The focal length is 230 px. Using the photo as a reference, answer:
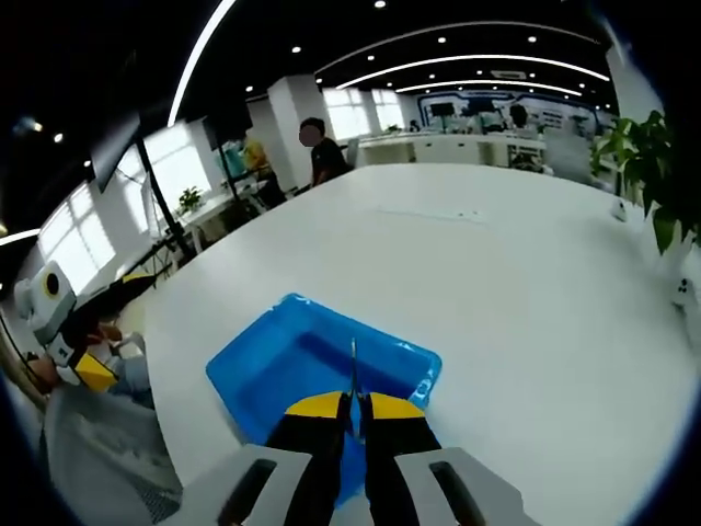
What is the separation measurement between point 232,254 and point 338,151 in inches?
66.55

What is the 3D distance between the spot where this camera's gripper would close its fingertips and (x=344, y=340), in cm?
7.5

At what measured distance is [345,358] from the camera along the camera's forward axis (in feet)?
0.684

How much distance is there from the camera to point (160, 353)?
27.8 centimetres

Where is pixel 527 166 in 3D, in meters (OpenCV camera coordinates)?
(3.001, -1.969, 2.801)

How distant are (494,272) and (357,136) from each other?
5.582 meters

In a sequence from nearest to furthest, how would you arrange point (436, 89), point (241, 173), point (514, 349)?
point (514, 349), point (241, 173), point (436, 89)

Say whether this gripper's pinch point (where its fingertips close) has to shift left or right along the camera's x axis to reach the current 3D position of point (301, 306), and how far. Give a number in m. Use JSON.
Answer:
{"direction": "left", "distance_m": 0.055}

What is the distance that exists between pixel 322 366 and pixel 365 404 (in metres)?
0.128

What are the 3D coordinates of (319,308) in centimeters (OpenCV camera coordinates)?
(-3.1, 2.6, 20.4)

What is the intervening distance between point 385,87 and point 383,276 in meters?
6.862

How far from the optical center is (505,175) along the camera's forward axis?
0.605 metres

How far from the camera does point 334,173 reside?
1842 millimetres

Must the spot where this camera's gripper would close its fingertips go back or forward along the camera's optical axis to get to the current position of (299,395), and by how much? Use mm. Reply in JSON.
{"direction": "forward", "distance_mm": 64}

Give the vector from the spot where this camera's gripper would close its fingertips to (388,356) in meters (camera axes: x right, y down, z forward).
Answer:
(0.022, -0.004, 0.040)

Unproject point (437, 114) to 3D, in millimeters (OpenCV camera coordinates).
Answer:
(1781, -3519, 3769)

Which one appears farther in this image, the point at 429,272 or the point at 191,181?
the point at 191,181

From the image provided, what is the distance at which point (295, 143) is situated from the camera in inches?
130.42

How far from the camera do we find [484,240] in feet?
1.066

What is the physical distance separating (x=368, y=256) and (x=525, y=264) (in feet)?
0.785

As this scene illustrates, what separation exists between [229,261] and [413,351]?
50.0 cm

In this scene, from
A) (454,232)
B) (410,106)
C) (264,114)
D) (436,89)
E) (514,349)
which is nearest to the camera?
(514,349)

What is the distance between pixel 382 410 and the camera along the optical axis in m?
0.081

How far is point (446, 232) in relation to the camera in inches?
14.58

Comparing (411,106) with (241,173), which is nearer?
(241,173)

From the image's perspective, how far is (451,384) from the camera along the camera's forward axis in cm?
16.8

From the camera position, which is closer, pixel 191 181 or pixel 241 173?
pixel 241 173
